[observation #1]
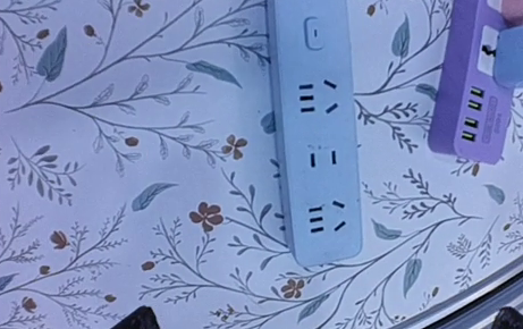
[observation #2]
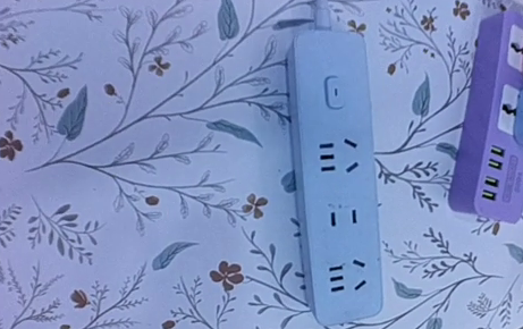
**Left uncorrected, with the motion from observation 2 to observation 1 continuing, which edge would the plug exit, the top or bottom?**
Top

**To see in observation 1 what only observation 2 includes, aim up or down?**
Up

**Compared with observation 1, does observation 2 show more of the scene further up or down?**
Up

